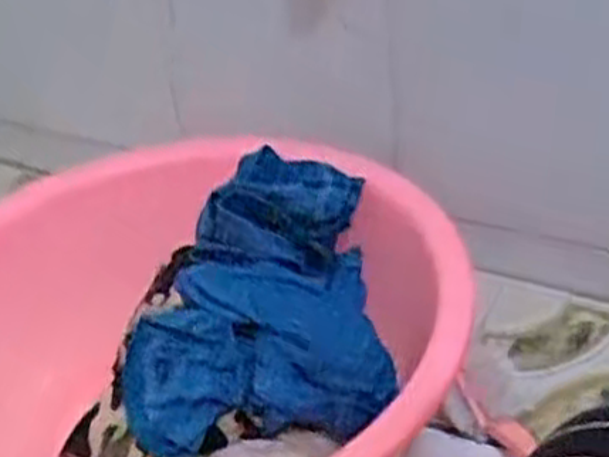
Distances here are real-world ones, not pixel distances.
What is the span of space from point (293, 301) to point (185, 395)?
0.09 m

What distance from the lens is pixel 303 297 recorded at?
64.9 centimetres

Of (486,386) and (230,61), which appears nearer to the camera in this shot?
(486,386)

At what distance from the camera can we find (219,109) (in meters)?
0.94

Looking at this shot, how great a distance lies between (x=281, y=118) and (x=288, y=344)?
0.33 m

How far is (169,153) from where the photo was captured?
0.75m

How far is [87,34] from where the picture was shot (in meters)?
0.94

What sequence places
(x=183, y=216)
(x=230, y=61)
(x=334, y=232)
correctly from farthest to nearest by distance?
(x=230, y=61), (x=183, y=216), (x=334, y=232)

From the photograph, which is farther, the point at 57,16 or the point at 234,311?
the point at 57,16

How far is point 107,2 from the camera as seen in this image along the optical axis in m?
0.90

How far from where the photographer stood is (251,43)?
0.84m

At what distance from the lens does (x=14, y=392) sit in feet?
2.34

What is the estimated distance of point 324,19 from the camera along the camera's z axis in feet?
2.48

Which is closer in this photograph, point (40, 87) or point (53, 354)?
point (53, 354)

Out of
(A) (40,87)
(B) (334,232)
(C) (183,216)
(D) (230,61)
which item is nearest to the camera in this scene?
(B) (334,232)

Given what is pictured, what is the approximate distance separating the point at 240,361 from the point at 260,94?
0.33 meters

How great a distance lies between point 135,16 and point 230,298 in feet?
1.18

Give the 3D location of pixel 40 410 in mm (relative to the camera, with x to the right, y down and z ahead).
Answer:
(-185, 128, 735)

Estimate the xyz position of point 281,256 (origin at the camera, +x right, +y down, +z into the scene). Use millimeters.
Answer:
(-15, 18, 672)

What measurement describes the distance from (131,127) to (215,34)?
0.19 m

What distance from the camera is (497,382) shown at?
2.286 ft

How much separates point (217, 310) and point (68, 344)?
16.7cm

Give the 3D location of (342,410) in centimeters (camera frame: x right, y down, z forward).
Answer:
(2.4, 11.3, 63.7)
